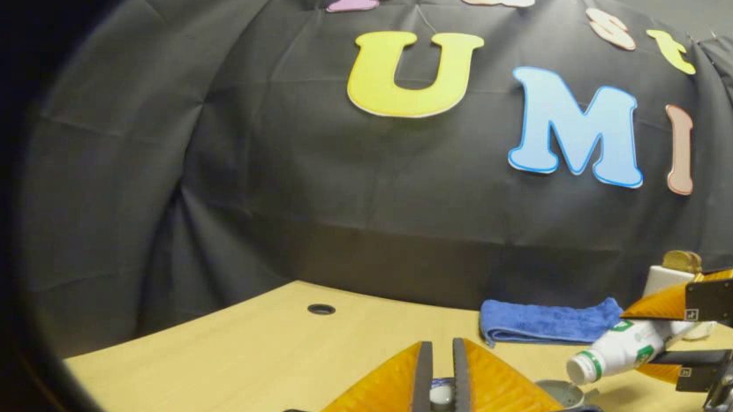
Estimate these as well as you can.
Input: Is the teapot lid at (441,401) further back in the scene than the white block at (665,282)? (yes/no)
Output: no
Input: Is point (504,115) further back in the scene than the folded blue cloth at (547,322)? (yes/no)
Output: yes
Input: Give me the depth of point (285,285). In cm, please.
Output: Around 70.1 cm.
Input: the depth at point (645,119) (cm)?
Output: I'd say 45.8 cm.
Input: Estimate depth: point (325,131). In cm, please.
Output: The depth is 68.0 cm.
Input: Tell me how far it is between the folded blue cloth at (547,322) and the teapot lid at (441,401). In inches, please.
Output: My estimate is 20.2 in.
